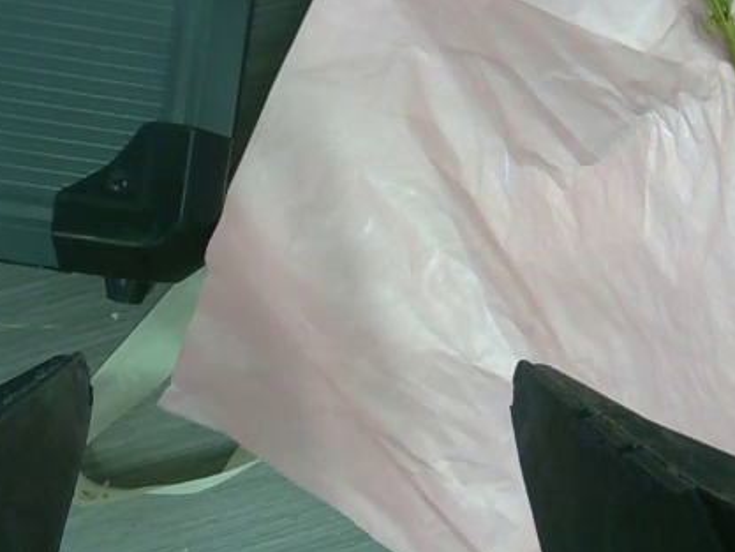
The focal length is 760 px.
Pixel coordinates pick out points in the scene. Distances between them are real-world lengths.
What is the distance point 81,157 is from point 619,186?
0.22 meters

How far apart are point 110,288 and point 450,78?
0.14 meters

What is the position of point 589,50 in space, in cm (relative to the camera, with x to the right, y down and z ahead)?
(9.7, -9.9, 34.3)

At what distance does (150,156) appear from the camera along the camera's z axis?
0.748ft

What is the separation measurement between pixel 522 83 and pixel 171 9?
150 mm

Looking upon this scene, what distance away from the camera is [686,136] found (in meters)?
0.34

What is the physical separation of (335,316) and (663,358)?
0.16 m

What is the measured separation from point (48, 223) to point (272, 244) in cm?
7.3

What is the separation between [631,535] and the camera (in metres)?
0.10

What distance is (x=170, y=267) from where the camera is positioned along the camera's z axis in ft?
0.78

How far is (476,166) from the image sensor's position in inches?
11.25

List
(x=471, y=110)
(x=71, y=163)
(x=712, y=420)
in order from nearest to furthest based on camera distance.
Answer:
(x=71, y=163), (x=471, y=110), (x=712, y=420)

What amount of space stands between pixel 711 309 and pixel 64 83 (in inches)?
11.29

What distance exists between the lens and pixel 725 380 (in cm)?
35.4

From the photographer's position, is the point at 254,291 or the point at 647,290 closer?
the point at 254,291

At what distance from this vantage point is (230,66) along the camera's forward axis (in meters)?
0.24

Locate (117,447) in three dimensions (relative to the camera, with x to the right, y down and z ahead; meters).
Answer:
(-0.109, 0.074, 0.323)

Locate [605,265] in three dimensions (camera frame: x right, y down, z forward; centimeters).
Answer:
(9.8, -0.4, 32.4)

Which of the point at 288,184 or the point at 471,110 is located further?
the point at 471,110

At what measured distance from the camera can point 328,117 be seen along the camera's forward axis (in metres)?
0.26

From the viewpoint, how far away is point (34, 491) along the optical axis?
11.5 centimetres

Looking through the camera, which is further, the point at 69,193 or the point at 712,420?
the point at 712,420

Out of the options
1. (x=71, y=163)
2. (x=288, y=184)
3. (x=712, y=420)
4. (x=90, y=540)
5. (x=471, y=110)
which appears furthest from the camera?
(x=712, y=420)
